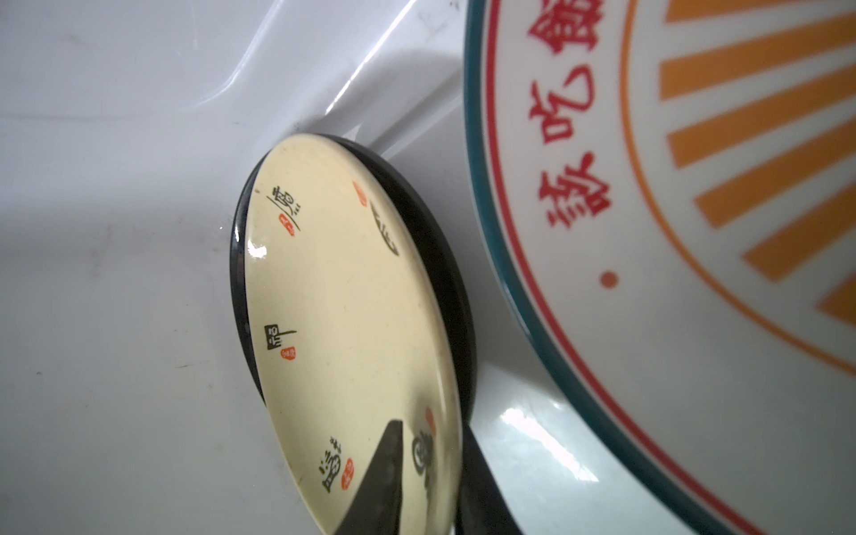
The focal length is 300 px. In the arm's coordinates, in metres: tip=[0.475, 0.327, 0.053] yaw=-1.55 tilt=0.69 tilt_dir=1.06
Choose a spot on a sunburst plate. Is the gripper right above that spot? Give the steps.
Sunburst plate: pixel (648, 230)
Going straight down, the gripper lands at: (465, 392)
Error right in the picture ≈ 0.052 m
Error up in the picture ≈ 0.061 m
Picture right, in the arm's axes = (cos(yaw), sin(yaw)) = (cos(-1.55), sin(-1.55)) = (0.021, -1.000)
Picture up, in the arm's axes = (-sin(yaw), cos(yaw)) = (1.000, 0.021)
Move = error right × picture right + error up × picture up = 0.052 × (0.021, -1.000) + 0.061 × (1.000, 0.021) = (0.062, -0.051) m
New position = tip + move = (0.475, 0.327) + (0.062, -0.051) = (0.537, 0.276) m
Distance to move = √(0.062² + (-0.051)²) = 0.080 m
Lined up (within 0.02 m)? 0.080 ≥ 0.02, so no
